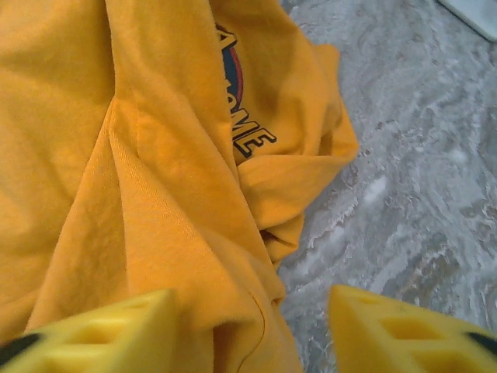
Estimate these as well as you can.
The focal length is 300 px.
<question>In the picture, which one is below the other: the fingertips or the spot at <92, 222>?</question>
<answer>The fingertips</answer>
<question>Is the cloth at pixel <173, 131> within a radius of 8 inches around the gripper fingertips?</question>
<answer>Yes</answer>
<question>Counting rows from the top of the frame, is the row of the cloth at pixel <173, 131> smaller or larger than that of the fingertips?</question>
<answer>Smaller</answer>
